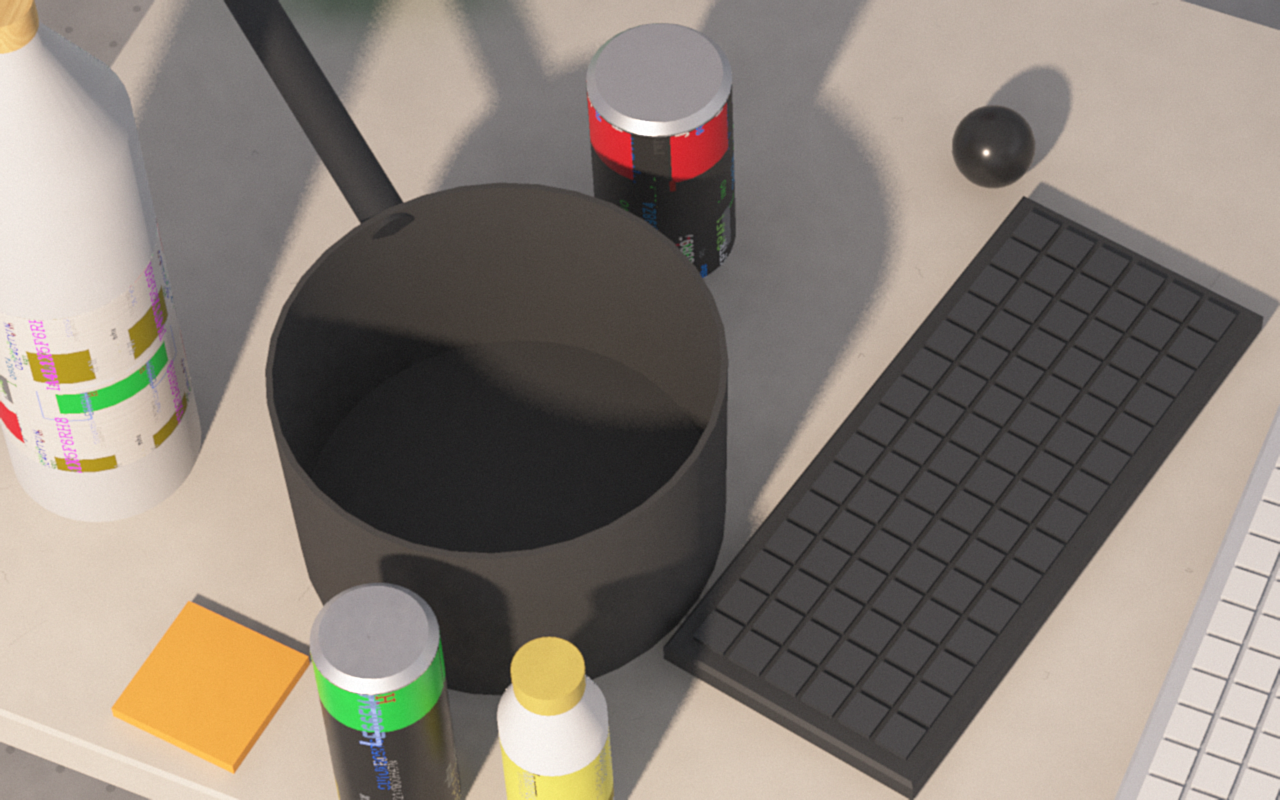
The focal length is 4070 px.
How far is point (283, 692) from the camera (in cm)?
179.0
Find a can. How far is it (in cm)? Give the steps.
Position in the image: (384, 696)
Edges: (320, 704), (446, 687)
Apparent size = √((446 − 320)² + (704 − 687)²) = 127 px
Actual size ≈ 5.2 cm
Depth = focal length × actual size / apparent size = 4070 × 5.2 / 127 = 166.6 cm
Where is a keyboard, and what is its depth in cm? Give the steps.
Position in the image: (963, 496)
Edges: (854, 407), (1079, 574)
Apparent size = √((1079 − 854)² + (574 − 407)²) = 280 px
Actual size ≈ 13.2 cm
Depth = focal length × actual size / apparent size = 4070 × 13.2 / 280 = 191.9 cm
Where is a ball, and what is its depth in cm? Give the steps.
Position in the image: (993, 146)
Edges: (993, 105), (993, 188)
Apparent size = 188 − 105 = 83 px
Actual size ≈ 3.9 cm
Depth = focal length × actual size / apparent size = 4070 × 3.9 / 83 = 191.2 cm
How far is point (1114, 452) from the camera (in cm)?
183.6
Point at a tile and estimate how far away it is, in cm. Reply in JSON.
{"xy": [210, 687], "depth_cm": 179.3}
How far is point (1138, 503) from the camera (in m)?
1.84
